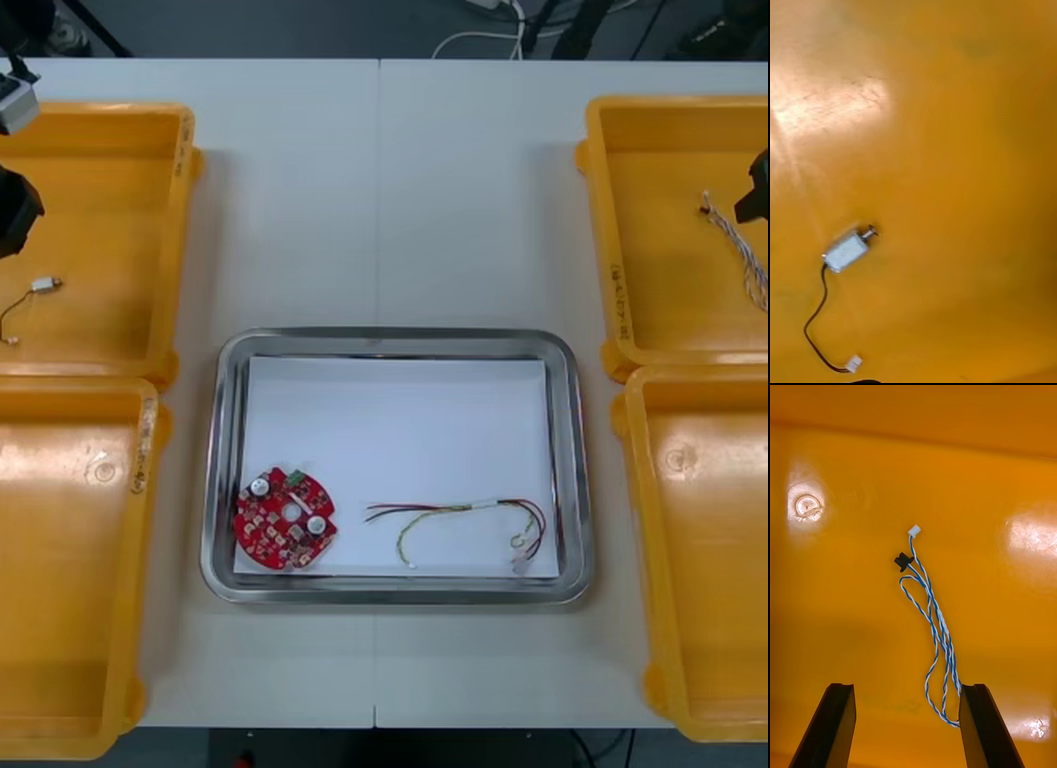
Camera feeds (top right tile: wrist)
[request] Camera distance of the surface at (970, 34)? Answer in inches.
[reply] 7.4
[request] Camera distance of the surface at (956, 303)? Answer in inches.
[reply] 8.6
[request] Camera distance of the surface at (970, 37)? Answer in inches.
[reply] 7.4
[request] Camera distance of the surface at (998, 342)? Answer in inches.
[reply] 8.8
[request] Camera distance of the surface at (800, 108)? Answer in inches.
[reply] 7.8
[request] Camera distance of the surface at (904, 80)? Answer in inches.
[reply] 7.6
